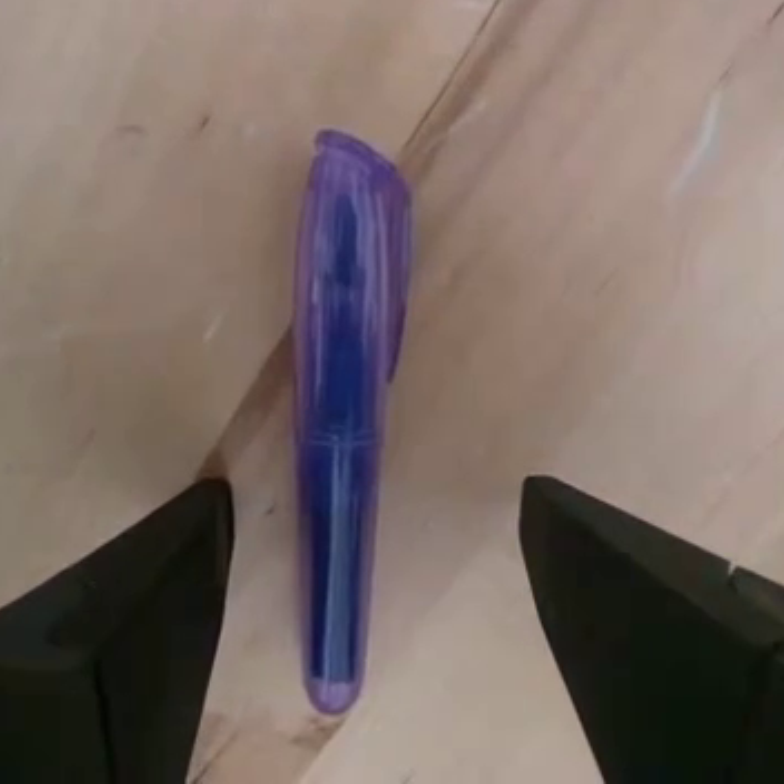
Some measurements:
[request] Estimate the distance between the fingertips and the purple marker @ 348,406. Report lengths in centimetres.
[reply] Roughly 2.5 centimetres
